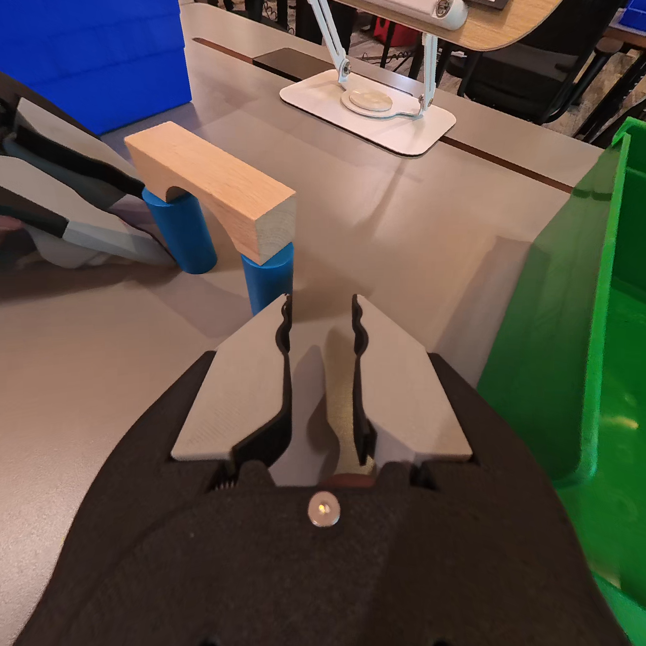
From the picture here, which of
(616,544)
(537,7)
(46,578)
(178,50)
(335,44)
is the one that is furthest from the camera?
(335,44)

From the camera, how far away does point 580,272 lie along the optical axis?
0.410ft

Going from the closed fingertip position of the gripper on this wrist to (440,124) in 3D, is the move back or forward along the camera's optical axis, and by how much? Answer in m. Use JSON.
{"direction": "forward", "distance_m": 0.231}

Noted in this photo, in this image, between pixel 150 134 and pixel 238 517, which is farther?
pixel 150 134

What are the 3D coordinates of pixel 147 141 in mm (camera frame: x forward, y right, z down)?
(138, -89, -92)

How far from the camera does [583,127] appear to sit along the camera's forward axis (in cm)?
174.1

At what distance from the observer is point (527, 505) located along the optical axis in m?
0.054

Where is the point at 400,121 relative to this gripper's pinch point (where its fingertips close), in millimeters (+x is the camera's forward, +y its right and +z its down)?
(223, 109, -265)

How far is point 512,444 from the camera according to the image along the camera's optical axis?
0.065 meters

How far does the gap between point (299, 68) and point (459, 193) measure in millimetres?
362

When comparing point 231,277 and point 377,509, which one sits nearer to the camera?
point 377,509

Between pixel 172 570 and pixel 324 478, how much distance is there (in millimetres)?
118

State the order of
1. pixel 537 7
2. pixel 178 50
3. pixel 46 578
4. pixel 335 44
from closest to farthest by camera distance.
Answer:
pixel 46 578 < pixel 537 7 < pixel 178 50 < pixel 335 44

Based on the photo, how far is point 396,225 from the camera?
267 millimetres

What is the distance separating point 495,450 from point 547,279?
0.494 ft

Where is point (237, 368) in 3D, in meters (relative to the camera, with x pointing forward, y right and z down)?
(0.086, -0.027, 0.015)

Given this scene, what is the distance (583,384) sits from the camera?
3.14 inches

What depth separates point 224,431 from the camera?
0.221 ft

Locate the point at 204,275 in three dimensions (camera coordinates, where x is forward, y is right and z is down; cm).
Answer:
(21.0, -9.2, -3.7)

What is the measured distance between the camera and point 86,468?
0.139 meters

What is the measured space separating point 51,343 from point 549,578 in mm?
244

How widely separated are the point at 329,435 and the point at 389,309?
106 millimetres

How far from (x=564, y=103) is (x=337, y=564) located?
211.3cm

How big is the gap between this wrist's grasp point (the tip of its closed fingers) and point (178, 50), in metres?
0.361

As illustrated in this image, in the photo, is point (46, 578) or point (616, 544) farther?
point (616, 544)

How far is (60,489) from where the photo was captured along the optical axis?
0.438 feet

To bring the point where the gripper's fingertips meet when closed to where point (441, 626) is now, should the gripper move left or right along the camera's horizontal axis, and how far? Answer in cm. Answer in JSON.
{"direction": "right", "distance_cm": 1.7}
